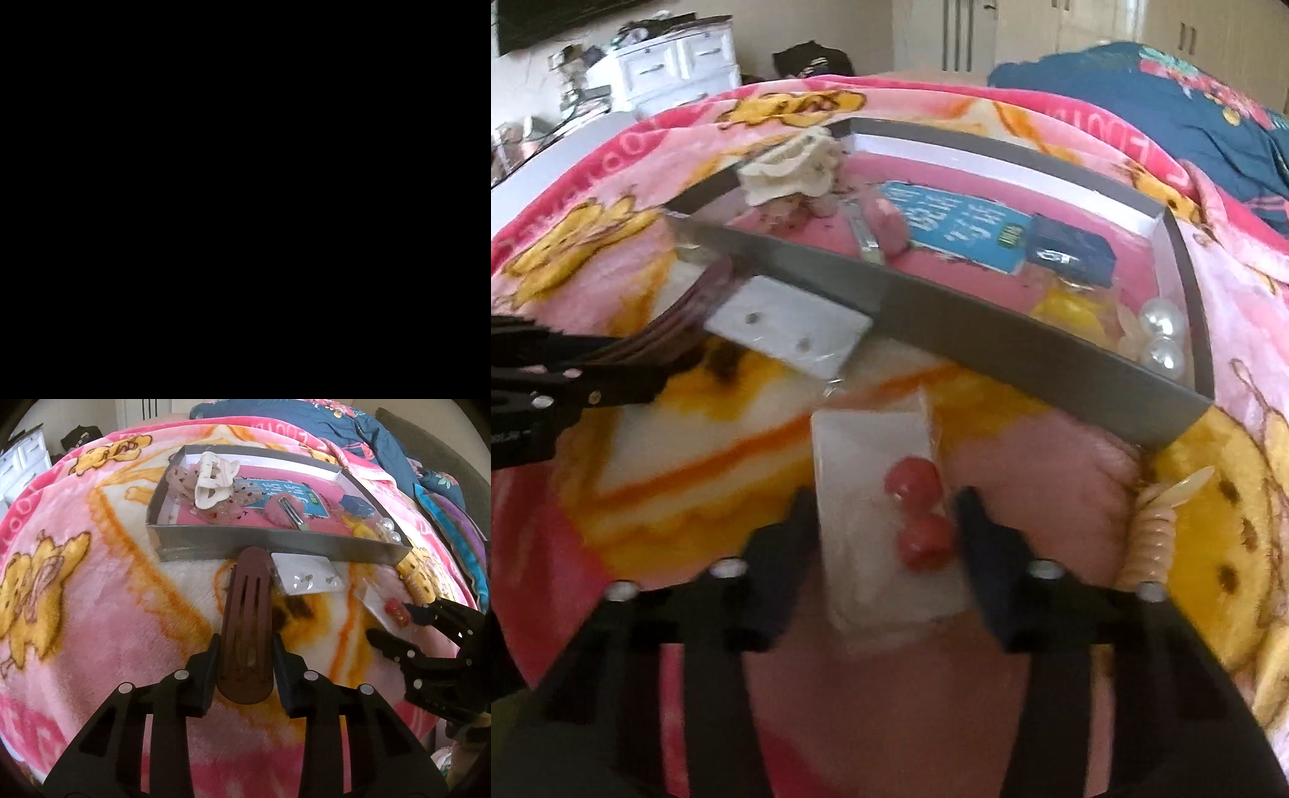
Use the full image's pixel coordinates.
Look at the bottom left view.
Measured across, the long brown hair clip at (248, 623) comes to 1.2 inches.
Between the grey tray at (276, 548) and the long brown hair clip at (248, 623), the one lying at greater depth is the grey tray.
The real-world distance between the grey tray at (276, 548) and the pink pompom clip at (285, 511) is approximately 1.9 inches.
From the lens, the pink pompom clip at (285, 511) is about 6.6 inches away.
